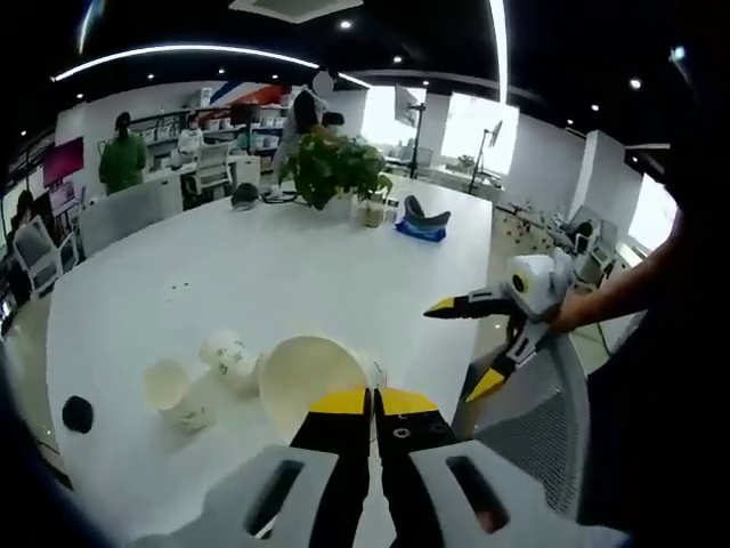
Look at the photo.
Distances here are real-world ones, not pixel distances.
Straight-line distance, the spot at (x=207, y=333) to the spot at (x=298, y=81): 643.5 cm.
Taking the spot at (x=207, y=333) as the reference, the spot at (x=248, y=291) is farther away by 11.8 cm.
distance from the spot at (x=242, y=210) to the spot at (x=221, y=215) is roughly 9.2 cm
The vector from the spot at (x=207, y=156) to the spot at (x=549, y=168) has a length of 587.4 cm.
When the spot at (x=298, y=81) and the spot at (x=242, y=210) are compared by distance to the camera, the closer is the spot at (x=242, y=210).
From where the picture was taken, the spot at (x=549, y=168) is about 365.9 cm away.
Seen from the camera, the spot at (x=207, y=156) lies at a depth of 211.1 cm.
